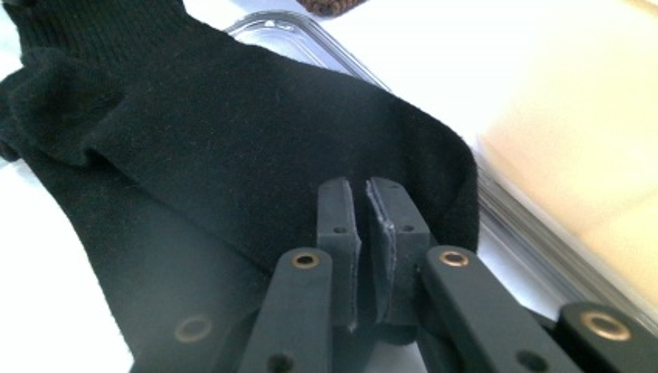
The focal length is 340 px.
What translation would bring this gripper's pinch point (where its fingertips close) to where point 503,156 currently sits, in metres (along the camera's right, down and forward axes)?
(0.053, -0.017, 0.006)

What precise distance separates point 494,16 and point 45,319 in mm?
225

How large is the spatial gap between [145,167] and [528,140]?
0.403 feet

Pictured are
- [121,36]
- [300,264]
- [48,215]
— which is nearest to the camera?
[300,264]

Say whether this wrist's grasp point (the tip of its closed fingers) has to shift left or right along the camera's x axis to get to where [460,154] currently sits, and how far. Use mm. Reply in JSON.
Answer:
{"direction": "right", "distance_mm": 31}

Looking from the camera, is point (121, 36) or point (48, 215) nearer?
point (48, 215)

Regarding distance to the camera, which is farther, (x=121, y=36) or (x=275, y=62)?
(x=121, y=36)

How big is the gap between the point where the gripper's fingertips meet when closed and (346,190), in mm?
18

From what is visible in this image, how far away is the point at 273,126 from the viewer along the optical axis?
12.2 centimetres

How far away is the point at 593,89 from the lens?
0.075 metres

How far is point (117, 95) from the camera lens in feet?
0.464

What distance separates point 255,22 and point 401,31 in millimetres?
74

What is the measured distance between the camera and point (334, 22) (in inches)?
6.72

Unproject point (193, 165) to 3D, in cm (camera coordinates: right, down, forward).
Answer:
(-4.5, -0.7, 11.2)

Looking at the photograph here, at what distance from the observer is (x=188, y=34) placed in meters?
0.166

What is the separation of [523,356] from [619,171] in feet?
0.208

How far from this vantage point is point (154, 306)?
0.089 meters

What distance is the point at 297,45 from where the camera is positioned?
164 mm

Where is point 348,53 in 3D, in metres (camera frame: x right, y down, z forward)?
(0.009, -0.062, 0.158)

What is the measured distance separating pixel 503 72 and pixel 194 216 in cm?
14.0

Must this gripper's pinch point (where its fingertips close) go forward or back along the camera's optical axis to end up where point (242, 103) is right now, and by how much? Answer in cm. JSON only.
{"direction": "forward", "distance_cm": 1.9}

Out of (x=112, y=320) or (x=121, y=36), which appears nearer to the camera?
(x=112, y=320)

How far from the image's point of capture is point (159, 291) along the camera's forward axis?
0.298 ft

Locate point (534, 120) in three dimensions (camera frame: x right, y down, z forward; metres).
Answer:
(0.059, -0.019, 0.097)

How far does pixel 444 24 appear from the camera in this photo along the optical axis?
0.165 m

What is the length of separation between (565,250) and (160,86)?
0.540 ft

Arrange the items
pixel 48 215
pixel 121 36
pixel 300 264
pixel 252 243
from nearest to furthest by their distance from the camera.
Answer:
pixel 300 264
pixel 252 243
pixel 48 215
pixel 121 36
